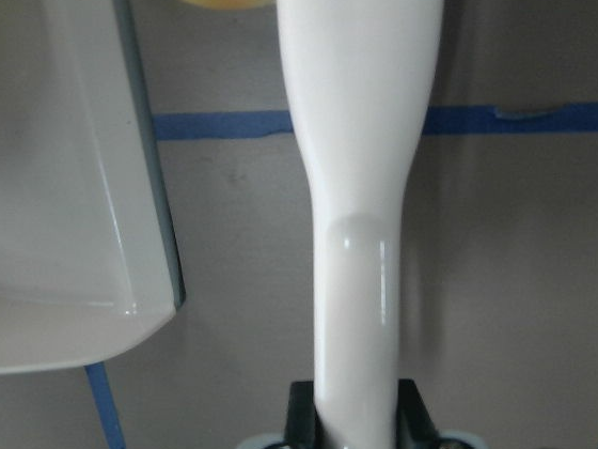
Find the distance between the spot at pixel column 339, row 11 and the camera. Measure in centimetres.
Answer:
roughly 12.4 centimetres
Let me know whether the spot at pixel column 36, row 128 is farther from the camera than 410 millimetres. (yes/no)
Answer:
no
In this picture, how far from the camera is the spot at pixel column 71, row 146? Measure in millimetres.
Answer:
roughly 195 millimetres
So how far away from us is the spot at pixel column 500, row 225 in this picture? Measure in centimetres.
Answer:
roughly 17.9 centimetres
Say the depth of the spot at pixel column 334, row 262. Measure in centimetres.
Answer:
roughly 13.6 centimetres
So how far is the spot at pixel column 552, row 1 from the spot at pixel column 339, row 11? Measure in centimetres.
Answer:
roughly 7.3 centimetres
